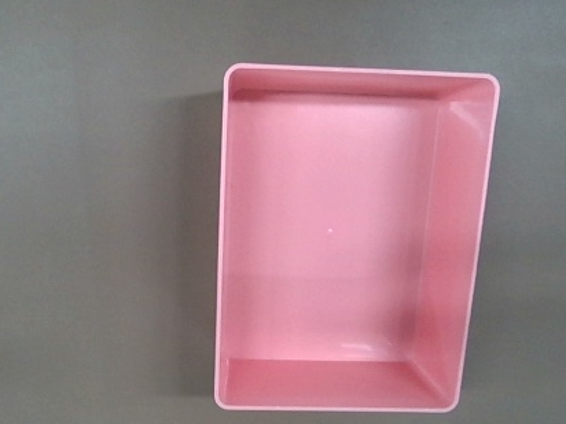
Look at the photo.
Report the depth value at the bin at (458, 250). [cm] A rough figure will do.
52 cm.
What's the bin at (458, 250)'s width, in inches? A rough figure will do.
10 in.
